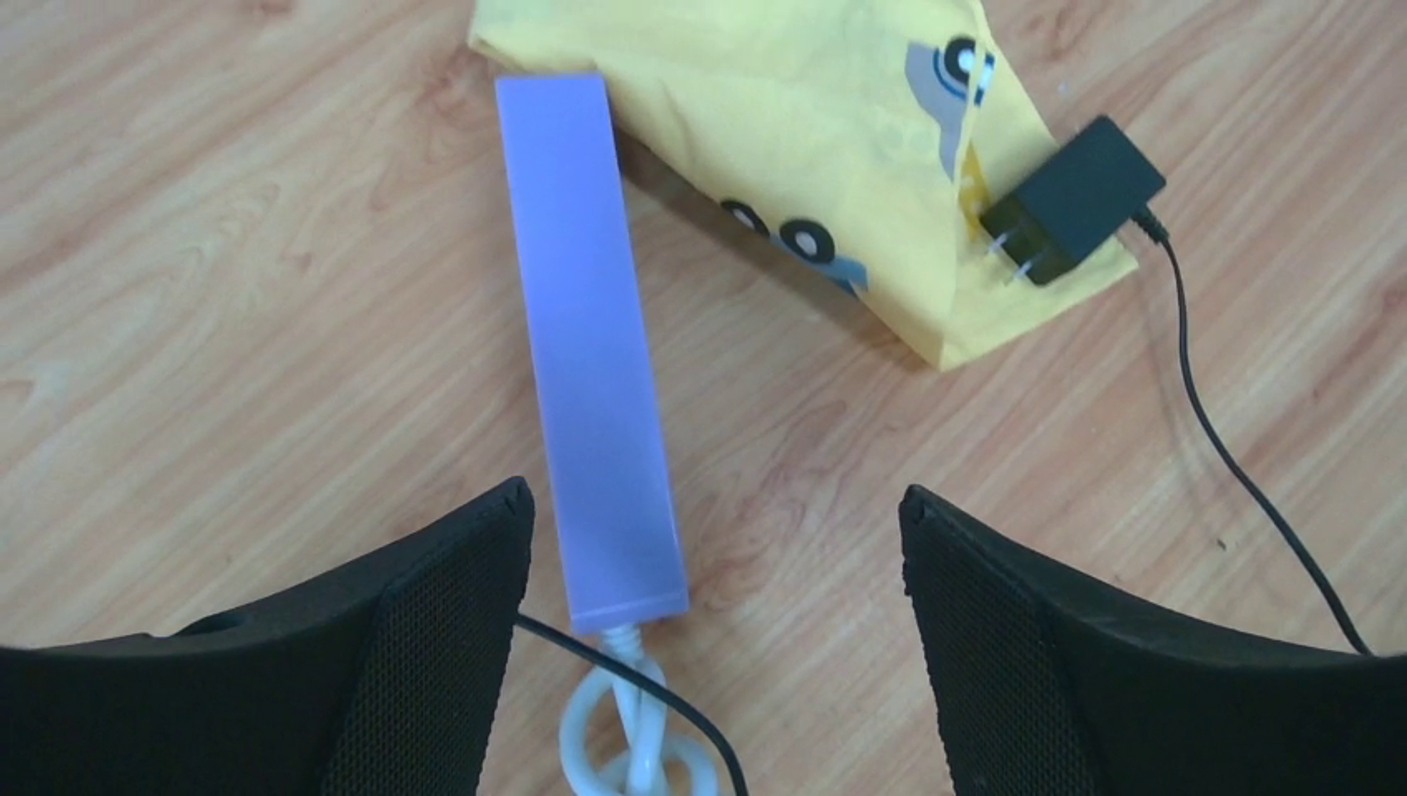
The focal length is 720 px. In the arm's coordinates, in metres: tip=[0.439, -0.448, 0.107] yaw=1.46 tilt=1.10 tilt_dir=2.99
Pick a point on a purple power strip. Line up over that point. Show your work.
Purple power strip: at (623, 563)
Going straight down, the gripper lands at: (689, 520)
Gap right in the picture ~ -0.020 m
Gap up in the picture ~ -0.014 m
Picture right, in the arm's axes = (cos(yaw), sin(yaw)) = (cos(1.46), sin(1.46)) = (0.111, 0.994)
Picture up, in the arm's axes = (-sin(yaw), cos(yaw)) = (-0.994, 0.111)
Move = gap right * picture right + gap up * picture up = -0.020 * (0.111, 0.994) + (-0.014) * (-0.994, 0.111) = (0.012, -0.021) m
Goal = tip + move = (0.439, -0.448) + (0.012, -0.021) = (0.451, -0.469) m
Distance to move = sqrt(0.012**2 + (-0.021)**2) = 0.024 m
Lined up before moving (within 0.02 m)? 0.024 >= 0.02, so no
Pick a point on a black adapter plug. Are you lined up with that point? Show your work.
Black adapter plug: at (1092, 186)
Going straight down, the gripper lands at: (689, 520)
Gap right in the picture ~ 0.132 m
Gap up in the picture ~ 0.114 m
Picture right, in the arm's axes = (cos(yaw), sin(yaw)) = (cos(1.46), sin(1.46)) = (0.111, 0.994)
Picture up, in the arm's axes = (-sin(yaw), cos(yaw)) = (-0.994, 0.111)
Move = gap right * picture right + gap up * picture up = 0.132 * (0.111, 0.994) + 0.114 * (-0.994, 0.111) = (-0.099, 0.144) m
Goal = tip + move = (0.439, -0.448) + (-0.099, 0.144) = (0.340, -0.304) m
Distance to move = sqrt((-0.099)**2 + 0.144**2) = 0.175 m
Lined up (within 0.02 m)? 0.175 >= 0.02, so no
